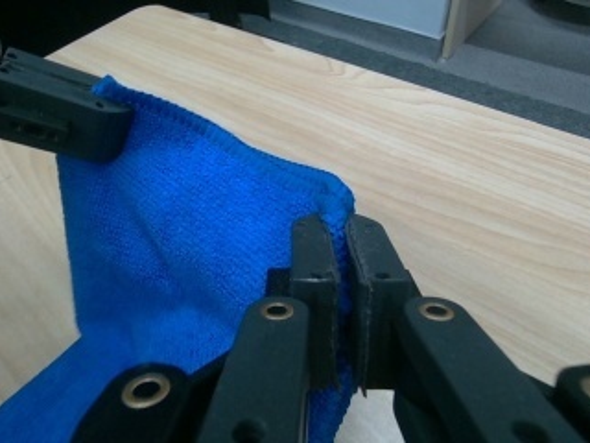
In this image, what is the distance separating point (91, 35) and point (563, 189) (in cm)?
48.6

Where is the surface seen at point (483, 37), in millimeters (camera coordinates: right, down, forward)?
(688, -668, 1441)

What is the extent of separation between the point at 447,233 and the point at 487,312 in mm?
53

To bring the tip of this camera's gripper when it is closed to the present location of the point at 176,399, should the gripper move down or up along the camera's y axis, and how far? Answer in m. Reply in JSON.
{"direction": "down", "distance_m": 0.016}

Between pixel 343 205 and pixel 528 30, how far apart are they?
1.722 m

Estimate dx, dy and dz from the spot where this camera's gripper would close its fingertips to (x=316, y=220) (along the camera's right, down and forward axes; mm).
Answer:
(-5, -7, -16)

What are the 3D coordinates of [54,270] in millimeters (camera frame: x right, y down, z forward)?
(-152, 31, 254)

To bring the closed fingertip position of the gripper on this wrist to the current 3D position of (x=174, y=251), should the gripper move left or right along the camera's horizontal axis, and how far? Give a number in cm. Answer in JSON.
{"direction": "left", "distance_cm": 5.2}

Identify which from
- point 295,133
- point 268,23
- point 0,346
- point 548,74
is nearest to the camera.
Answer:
point 0,346

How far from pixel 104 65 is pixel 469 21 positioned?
4.508ft

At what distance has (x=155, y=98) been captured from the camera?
14.1 centimetres

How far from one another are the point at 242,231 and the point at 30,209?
0.251m

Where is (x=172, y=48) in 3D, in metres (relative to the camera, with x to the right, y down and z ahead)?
(-0.128, -0.180, 0.417)

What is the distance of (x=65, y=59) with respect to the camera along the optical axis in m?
0.424

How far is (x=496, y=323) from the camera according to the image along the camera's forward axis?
0.670 ft

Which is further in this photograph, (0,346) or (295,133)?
(295,133)

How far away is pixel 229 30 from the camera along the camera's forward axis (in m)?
0.430

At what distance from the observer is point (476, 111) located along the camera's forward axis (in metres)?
0.308

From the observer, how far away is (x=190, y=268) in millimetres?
136

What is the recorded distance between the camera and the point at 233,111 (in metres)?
0.338

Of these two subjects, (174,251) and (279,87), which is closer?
(174,251)

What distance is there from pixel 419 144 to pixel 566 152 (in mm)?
99

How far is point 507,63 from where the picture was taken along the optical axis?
4.351 ft

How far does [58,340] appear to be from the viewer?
0.224m

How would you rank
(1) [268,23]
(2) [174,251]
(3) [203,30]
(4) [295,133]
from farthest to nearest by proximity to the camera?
(1) [268,23] > (3) [203,30] > (4) [295,133] > (2) [174,251]

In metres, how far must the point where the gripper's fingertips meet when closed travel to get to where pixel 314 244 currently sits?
0.028

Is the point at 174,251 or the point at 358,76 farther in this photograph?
the point at 358,76
